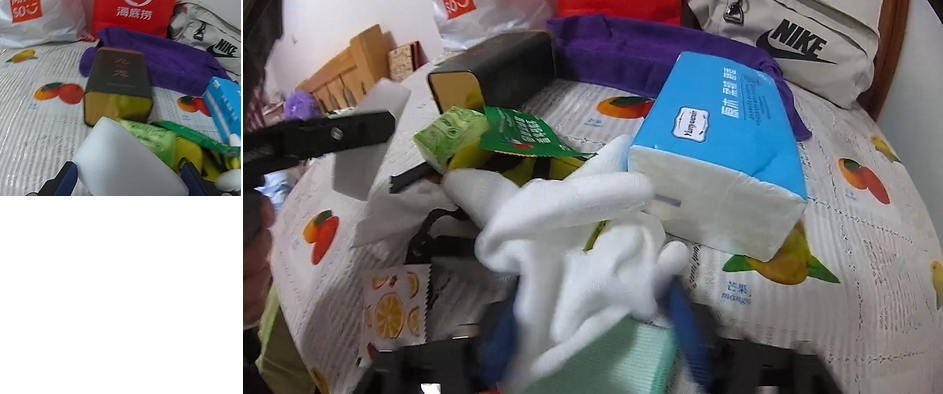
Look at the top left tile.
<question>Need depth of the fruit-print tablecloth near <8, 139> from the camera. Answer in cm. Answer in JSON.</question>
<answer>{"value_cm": 17.4}</answer>
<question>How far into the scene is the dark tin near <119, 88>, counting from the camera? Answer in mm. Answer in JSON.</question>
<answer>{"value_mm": 181}</answer>
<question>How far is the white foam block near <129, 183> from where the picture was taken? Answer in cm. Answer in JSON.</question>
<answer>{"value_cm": 9.4}</answer>
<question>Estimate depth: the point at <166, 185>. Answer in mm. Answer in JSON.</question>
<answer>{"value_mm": 92}</answer>
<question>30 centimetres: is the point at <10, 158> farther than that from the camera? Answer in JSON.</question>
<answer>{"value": false}</answer>
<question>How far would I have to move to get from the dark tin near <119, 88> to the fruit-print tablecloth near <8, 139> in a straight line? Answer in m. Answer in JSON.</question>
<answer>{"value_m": 0.161}</answer>
